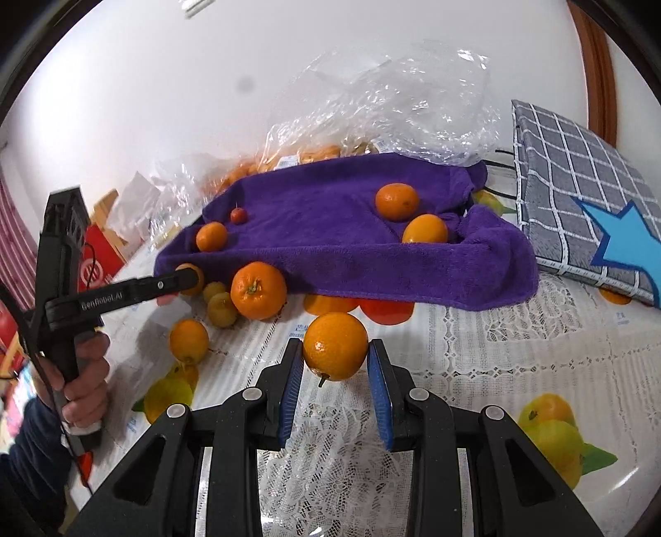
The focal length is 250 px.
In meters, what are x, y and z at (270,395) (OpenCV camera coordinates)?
(-0.021, 0.037, 0.075)

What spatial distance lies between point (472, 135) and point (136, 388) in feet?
1.48

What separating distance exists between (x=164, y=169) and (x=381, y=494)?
52.1 centimetres

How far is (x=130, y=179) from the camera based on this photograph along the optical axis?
2.104 feet

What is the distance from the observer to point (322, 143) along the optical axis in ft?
1.32

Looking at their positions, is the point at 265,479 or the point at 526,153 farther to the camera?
the point at 526,153

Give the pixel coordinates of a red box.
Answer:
(97, 264)

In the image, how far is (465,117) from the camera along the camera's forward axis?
0.24 m

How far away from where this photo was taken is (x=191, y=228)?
0.29m

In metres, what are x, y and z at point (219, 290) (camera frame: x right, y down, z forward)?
(-0.101, 0.008, 0.206)

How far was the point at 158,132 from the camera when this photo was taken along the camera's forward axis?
0.51 m

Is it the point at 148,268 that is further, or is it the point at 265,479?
the point at 148,268

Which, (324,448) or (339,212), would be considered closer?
(324,448)

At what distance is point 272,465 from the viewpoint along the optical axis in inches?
4.19

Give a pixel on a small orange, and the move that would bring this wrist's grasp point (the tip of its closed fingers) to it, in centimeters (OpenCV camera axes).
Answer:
(189, 341), offset (-10.8, 0.8, 3.1)

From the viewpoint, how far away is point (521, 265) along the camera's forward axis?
13.7cm

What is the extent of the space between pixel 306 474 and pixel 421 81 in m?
0.41

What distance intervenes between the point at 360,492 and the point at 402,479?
20mm

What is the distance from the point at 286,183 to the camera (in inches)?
14.02

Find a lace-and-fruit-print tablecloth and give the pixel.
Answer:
(496, 331)

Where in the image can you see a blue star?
[629, 237]
